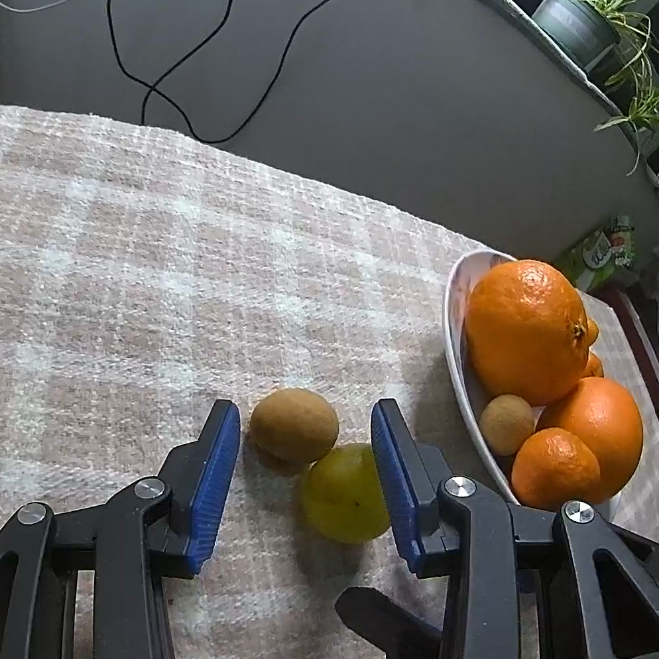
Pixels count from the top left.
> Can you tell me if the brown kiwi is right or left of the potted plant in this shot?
Left
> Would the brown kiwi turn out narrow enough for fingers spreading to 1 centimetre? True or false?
False
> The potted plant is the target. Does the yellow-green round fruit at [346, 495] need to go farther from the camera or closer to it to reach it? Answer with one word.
Farther
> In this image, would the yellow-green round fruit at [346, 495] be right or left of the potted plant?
Left
